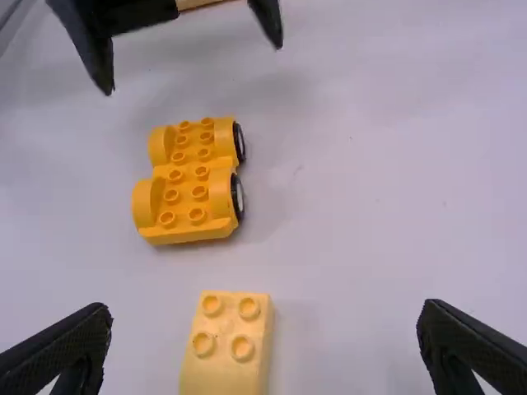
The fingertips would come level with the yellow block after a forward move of 3.0 cm.
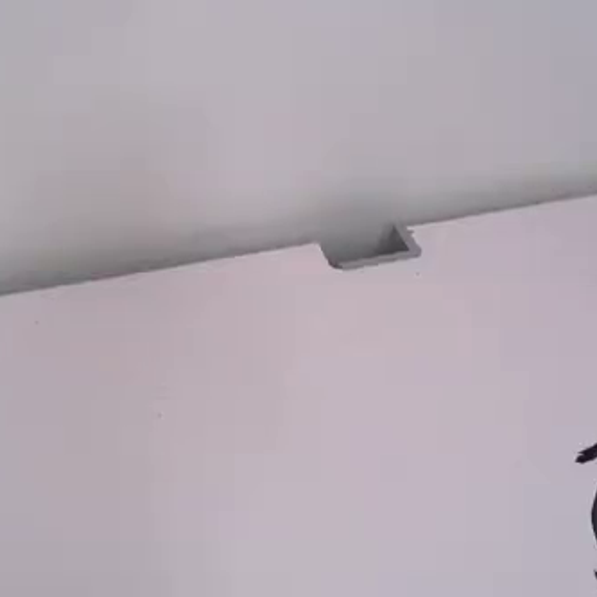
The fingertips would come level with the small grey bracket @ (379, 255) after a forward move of 39.4 cm.
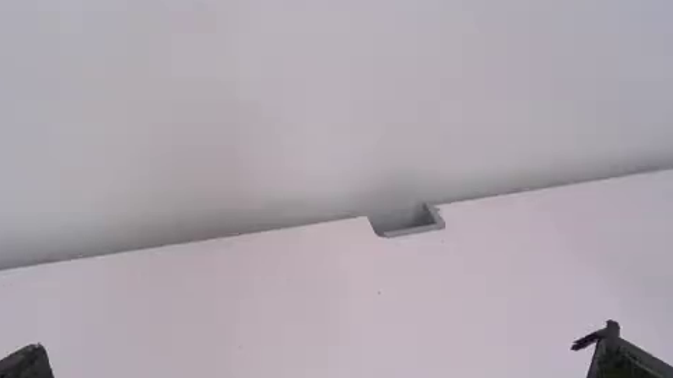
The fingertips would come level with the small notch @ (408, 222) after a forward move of 37.9 cm.
